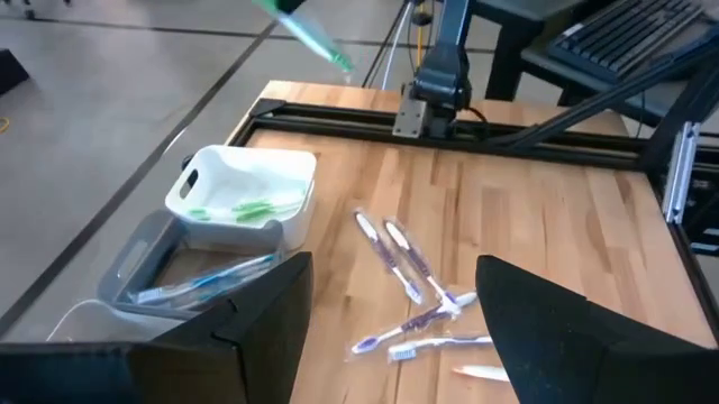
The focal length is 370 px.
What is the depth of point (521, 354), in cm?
8.2
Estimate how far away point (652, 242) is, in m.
0.525
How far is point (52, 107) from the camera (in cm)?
235.2
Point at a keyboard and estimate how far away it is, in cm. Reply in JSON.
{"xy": [610, 43], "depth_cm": 72.8}
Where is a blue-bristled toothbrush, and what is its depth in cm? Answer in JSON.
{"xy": [412, 292], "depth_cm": 48.1}
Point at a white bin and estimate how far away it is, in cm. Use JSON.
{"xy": [245, 174], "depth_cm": 61.1}
